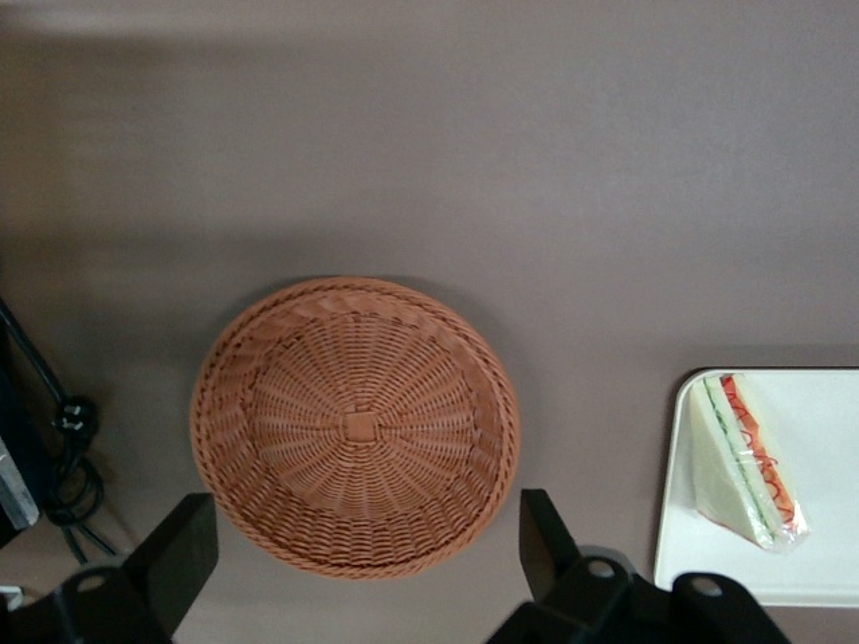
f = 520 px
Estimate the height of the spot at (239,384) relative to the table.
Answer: Its height is 2.4 cm.
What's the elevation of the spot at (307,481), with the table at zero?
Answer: Its height is 1.8 cm.
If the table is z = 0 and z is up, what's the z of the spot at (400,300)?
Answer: It's 4.9 cm up.
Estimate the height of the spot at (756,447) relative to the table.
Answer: It's 4.2 cm up.
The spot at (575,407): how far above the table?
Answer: It's 0.0 cm up.
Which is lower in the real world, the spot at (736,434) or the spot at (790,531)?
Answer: It's the spot at (736,434).
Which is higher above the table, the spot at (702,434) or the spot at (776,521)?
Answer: The spot at (776,521) is higher.
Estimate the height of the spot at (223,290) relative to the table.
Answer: It's 0.0 cm up.
